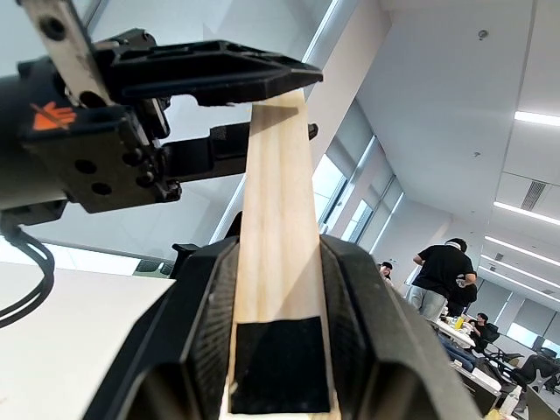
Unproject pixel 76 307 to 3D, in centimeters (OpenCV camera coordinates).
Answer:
(-34.2, 13.7, 44.8)

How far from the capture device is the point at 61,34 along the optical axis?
3.83 inches

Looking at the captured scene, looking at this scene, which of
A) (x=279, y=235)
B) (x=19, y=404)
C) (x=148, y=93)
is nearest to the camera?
(x=279, y=235)

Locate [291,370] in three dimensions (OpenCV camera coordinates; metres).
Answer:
(0.003, 0.039, 0.072)

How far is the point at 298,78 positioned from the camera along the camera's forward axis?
0.419 ft

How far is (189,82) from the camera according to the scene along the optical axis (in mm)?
117

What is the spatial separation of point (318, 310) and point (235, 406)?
3.3cm

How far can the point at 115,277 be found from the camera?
1.949 ft

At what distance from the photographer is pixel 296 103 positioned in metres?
0.14

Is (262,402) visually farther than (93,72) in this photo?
No

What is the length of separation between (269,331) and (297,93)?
4.73 inches

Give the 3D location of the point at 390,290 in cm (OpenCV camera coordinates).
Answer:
(2.6, 1.5, 6.2)

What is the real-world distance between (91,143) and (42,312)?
1.439 ft

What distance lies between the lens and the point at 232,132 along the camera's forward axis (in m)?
0.16

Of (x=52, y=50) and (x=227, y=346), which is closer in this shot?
(x=227, y=346)

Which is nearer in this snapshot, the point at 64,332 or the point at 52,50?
the point at 52,50

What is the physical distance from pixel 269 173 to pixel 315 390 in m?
0.08

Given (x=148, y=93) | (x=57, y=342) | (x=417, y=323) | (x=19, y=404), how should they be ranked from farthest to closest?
(x=57, y=342) → (x=19, y=404) → (x=148, y=93) → (x=417, y=323)

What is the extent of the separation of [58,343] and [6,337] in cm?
5.8

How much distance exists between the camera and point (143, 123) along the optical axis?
127 mm

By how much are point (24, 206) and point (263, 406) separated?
14.9 centimetres

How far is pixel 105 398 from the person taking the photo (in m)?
0.05

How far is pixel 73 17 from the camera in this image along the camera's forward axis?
0.320ft
